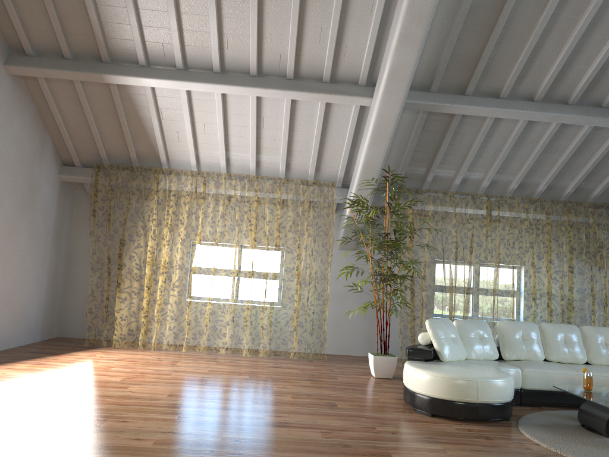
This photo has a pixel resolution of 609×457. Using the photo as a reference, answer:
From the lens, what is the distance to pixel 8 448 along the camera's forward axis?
2943 mm

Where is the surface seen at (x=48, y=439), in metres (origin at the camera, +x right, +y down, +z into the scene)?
(-1.53, 1.26, 3.15)

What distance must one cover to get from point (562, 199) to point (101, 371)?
6787 mm

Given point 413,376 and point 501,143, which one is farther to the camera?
point 501,143

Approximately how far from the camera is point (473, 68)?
6.05 m

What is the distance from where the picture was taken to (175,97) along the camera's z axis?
6603 mm

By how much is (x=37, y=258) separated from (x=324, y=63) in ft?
15.1

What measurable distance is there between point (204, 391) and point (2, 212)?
339 cm

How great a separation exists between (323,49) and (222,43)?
113cm

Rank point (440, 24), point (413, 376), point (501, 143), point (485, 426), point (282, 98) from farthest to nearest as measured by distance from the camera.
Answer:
point (501, 143), point (282, 98), point (440, 24), point (413, 376), point (485, 426)

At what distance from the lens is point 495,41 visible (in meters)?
5.67

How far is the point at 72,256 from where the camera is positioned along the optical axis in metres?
8.20

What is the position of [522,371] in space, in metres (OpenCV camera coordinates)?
(2.14, 1.40, 5.18)

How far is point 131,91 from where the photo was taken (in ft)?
21.5

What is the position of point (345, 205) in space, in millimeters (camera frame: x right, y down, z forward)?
(606, -341, 7848)

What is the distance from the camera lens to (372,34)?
5649 mm

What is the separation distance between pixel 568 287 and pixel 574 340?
11.0 metres

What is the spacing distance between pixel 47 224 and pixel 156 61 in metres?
2.93

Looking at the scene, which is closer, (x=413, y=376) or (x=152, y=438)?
(x=152, y=438)

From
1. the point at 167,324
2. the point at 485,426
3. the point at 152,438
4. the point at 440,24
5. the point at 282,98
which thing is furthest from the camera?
the point at 167,324

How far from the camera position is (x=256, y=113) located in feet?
21.9

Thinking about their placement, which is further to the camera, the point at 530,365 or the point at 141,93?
the point at 141,93

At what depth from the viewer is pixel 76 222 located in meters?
8.27
